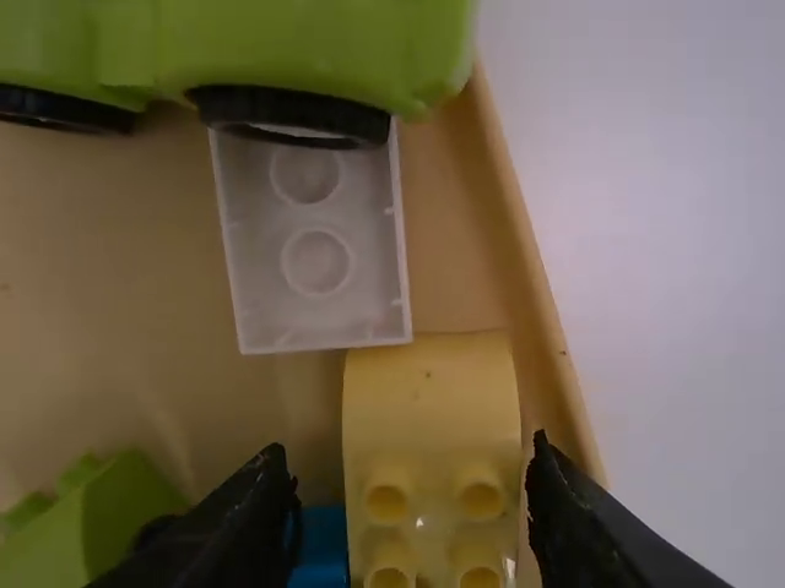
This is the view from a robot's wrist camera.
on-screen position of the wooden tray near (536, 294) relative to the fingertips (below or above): above
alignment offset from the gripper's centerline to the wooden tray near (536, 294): right by 2.7 cm, then up by 3.0 cm
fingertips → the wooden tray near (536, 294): 4.5 cm
